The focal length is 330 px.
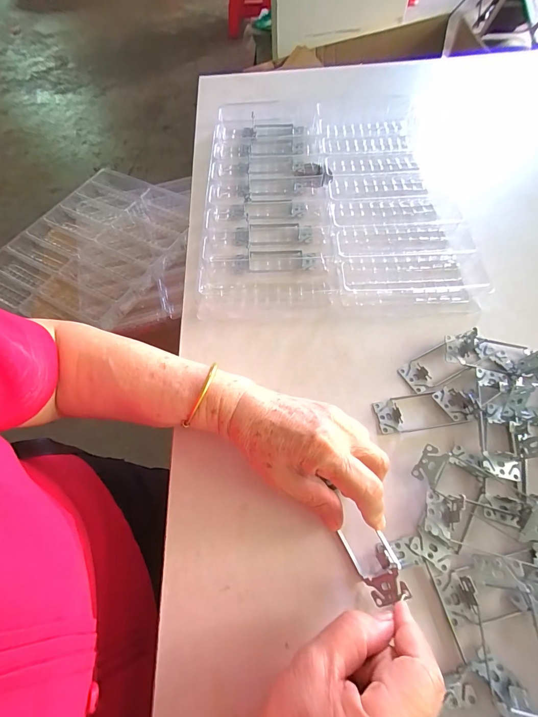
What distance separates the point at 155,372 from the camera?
302 mm

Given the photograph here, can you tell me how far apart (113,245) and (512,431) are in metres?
0.797

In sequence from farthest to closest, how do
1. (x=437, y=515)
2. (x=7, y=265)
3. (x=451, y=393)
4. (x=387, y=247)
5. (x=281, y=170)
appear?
1. (x=7, y=265)
2. (x=281, y=170)
3. (x=387, y=247)
4. (x=451, y=393)
5. (x=437, y=515)

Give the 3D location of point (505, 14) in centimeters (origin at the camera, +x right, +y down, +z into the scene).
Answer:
(129.2, -188.3, 177.9)

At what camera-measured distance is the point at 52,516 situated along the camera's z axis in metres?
0.214

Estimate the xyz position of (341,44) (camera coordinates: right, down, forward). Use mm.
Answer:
(260, -1126, 1166)

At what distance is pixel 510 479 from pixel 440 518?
0.074 metres

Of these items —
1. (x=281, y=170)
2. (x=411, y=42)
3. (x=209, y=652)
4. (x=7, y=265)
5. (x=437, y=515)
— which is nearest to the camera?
(x=209, y=652)

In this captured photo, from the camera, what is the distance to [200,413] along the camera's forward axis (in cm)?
28.4

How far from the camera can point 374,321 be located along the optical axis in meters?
0.381

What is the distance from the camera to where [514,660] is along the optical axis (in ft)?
0.777

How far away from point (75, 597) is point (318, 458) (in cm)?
17.8

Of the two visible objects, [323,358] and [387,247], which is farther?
[387,247]

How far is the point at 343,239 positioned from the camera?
0.435 metres

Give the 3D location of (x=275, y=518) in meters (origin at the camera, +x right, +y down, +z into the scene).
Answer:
(0.006, 0.142, 0.289)

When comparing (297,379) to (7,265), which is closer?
(297,379)

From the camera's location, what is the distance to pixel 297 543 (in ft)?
0.915

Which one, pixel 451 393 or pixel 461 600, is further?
pixel 451 393

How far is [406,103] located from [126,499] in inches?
29.52

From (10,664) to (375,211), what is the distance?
0.543m

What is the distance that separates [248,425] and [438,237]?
35.7cm

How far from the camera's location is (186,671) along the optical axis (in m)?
0.241

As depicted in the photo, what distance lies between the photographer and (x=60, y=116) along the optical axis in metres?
2.097
